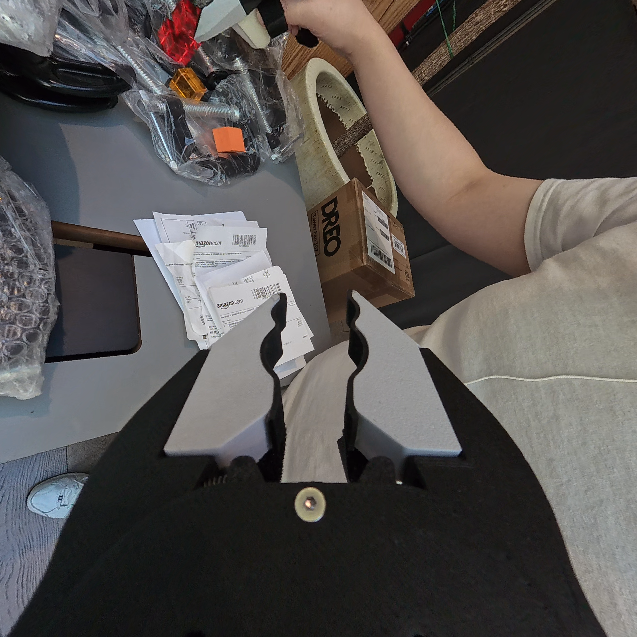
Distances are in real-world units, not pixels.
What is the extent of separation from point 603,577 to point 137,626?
0.734ft

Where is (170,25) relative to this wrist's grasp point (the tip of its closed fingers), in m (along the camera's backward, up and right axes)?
(-0.138, 0.305, -0.161)

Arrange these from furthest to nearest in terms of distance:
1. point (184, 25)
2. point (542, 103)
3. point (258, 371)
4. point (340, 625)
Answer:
1. point (542, 103)
2. point (184, 25)
3. point (258, 371)
4. point (340, 625)

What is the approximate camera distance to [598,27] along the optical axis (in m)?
1.28

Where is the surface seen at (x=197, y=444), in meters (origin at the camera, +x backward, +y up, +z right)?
(-0.065, -0.030, -0.029)

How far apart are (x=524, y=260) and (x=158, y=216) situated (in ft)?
1.44

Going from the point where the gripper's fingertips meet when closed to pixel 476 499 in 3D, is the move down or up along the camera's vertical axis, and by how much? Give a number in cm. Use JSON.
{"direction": "down", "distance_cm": 5.1}

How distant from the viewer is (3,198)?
0.16 metres

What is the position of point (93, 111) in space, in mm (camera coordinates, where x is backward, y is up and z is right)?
(-254, 196, -214)

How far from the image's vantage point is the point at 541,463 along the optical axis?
17.3cm

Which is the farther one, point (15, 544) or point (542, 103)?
point (542, 103)

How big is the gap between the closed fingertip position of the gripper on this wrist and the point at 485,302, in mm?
208

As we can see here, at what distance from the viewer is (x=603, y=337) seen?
0.621 ft

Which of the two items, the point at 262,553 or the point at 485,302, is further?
the point at 485,302

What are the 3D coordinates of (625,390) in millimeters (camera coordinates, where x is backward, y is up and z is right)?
(-166, -45, 191)

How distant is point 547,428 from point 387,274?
1.270ft

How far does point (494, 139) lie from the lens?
1567mm

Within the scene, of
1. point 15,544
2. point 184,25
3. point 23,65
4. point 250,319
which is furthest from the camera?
point 15,544

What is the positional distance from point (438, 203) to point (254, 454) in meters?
0.41

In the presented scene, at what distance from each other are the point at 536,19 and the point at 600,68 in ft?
1.50

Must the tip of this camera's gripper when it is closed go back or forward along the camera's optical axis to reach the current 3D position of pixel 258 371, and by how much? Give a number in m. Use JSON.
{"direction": "back", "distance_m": 0.068}

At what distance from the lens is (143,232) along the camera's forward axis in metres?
0.27

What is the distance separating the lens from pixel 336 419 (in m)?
0.29

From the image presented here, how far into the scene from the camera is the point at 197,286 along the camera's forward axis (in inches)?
10.75

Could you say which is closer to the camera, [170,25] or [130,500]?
[130,500]

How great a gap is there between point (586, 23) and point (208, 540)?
2.36 m

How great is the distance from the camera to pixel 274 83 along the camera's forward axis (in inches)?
15.48
